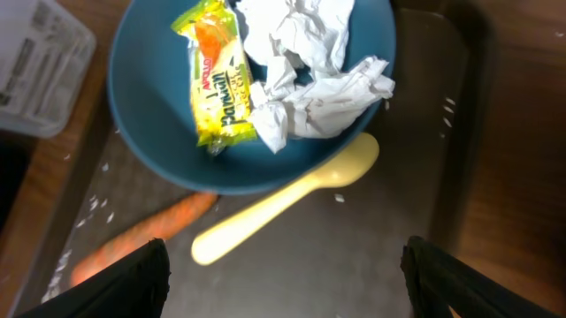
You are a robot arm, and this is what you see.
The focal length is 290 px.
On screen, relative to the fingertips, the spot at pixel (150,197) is higher.
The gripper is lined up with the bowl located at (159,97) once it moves 99 millimetres left and 19 millimetres up.
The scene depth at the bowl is 233 millimetres.
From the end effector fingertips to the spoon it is 119 millimetres.
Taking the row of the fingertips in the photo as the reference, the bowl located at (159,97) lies above it.
